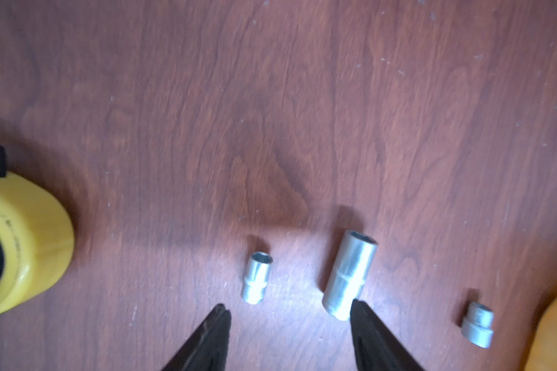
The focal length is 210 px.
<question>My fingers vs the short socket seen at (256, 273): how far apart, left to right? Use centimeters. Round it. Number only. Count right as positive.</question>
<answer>-2</answer>
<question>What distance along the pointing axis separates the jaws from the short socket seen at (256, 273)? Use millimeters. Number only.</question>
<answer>21</answer>
